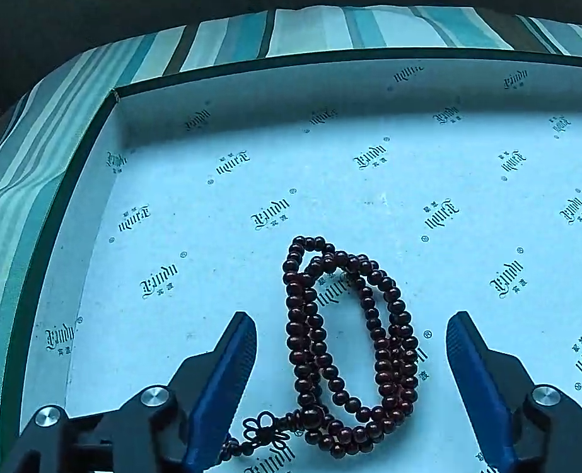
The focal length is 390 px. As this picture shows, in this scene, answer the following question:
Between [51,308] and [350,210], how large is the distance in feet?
0.47

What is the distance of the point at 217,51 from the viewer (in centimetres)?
32.2

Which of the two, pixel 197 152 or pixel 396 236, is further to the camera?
pixel 197 152

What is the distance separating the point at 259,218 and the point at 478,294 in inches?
4.04

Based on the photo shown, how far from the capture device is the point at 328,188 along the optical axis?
18.5 centimetres

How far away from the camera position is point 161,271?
169 mm

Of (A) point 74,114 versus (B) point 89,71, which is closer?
(A) point 74,114

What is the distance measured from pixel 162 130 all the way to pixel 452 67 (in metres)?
0.18

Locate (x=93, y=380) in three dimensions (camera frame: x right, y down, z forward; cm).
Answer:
(-8.6, 6.1, 14.2)

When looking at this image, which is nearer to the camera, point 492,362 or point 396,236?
point 492,362

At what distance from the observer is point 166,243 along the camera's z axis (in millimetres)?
178

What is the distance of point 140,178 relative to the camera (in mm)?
207

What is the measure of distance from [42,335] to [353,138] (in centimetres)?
18.2

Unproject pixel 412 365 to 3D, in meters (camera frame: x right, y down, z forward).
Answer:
(0.040, 0.045, 0.122)

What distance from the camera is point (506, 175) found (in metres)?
0.18

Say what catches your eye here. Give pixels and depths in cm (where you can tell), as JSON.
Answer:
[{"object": "dark red bead necklace", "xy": [350, 350]}, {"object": "shallow white box", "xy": [479, 221], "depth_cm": 16.3}]

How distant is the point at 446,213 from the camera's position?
0.17 metres

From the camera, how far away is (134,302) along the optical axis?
16.2cm
